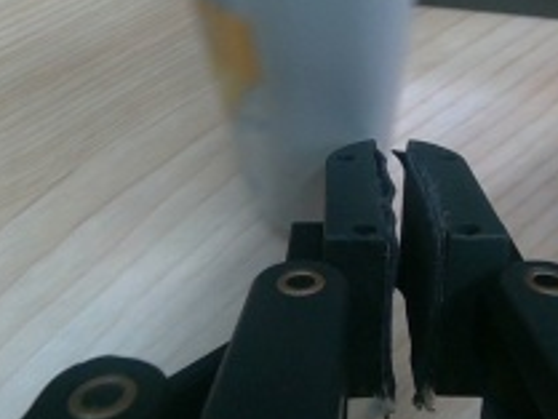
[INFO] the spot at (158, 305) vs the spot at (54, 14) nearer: The spot at (158, 305).
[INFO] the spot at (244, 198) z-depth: 14.1cm.
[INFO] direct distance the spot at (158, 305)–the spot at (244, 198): 3.1cm.
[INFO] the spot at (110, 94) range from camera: 15.9cm.
